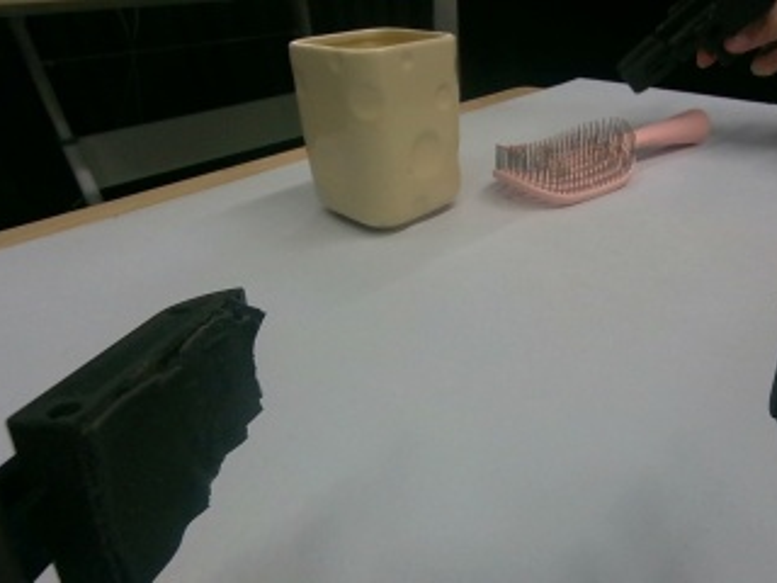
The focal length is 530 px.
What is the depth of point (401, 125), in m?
0.310
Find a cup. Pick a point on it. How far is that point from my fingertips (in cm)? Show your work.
Where the fingertips would meet: pixel (511, 322), depth ≈ 11.2 cm
Cup: pixel (377, 129), depth ≈ 30.6 cm
Forward = object depth - fingertip depth = 30.6 - 11.2 = 19.4 cm
Right of the fingertips ≈ -5.9 cm
Down from the fingertips ≈ -10.0 cm
Total distance = sqrt(forward^2 + right^2 + down^2) = sqrt(19.4^2 + (-5.9)^2 + (-10.0)^2) = 22.6 cm
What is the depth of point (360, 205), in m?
0.338
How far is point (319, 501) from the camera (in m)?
0.176
